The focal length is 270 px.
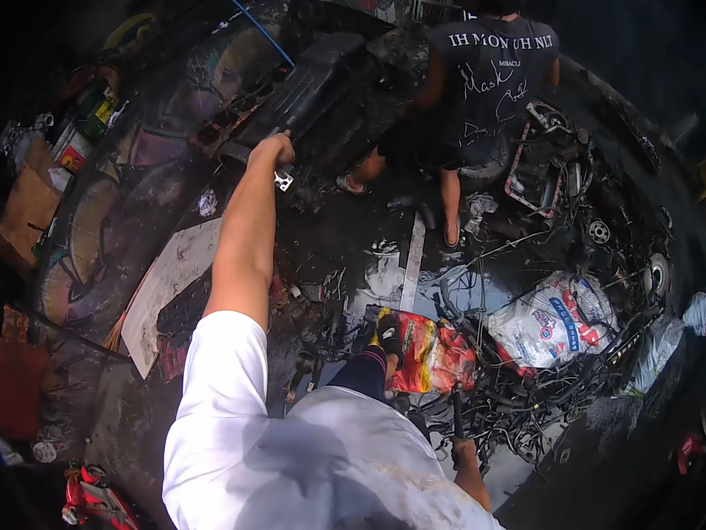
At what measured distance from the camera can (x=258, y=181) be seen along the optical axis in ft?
1.156

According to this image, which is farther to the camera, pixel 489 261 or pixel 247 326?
pixel 489 261

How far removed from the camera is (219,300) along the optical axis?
0.261 meters

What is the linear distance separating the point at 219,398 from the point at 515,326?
1353 mm

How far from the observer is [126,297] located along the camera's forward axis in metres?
1.951

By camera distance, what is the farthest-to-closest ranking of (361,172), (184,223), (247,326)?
(184,223) > (361,172) > (247,326)

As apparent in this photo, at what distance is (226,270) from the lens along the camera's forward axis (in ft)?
0.906

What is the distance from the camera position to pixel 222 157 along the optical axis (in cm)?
141.0

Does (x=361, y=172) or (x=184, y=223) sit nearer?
(x=361, y=172)

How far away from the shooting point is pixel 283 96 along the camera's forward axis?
1336 millimetres

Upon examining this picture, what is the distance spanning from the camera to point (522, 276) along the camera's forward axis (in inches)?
60.71

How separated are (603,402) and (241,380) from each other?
7.405 ft

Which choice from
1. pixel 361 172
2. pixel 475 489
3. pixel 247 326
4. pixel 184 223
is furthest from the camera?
pixel 184 223

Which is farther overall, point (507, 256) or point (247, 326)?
point (507, 256)

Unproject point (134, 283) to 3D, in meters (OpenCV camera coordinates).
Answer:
(-2.115, 0.160, 1.971)

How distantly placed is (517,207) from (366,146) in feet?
3.999

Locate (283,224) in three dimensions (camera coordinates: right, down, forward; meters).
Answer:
(-0.464, -0.268, 1.750)

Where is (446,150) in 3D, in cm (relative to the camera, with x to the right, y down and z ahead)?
(33.7, -42.5, 89.5)

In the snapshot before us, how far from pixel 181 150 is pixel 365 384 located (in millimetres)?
2149

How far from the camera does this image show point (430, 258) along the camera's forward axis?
64.33 inches

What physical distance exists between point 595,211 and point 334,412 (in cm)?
227.0

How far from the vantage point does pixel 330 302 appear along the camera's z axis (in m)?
1.608

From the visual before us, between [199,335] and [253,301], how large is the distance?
0.223ft
